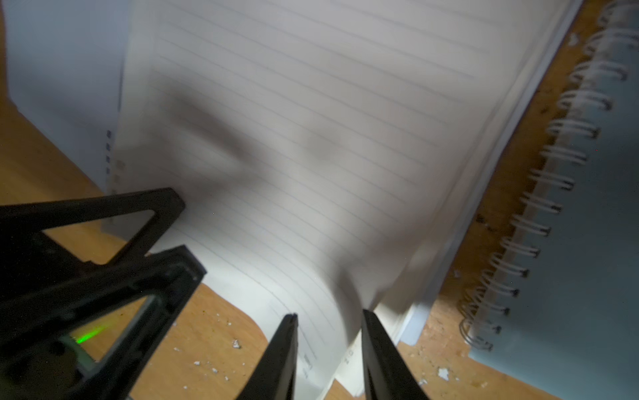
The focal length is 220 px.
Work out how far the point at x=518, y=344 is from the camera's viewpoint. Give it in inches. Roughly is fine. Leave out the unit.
4
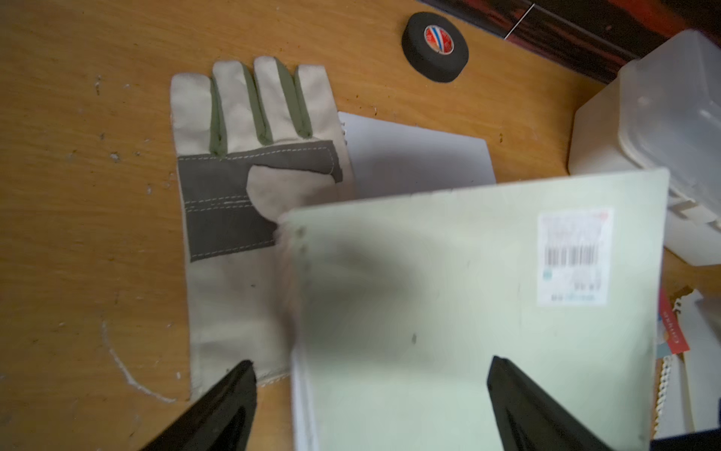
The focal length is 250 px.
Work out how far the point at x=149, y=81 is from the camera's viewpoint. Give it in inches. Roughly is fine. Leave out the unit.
8
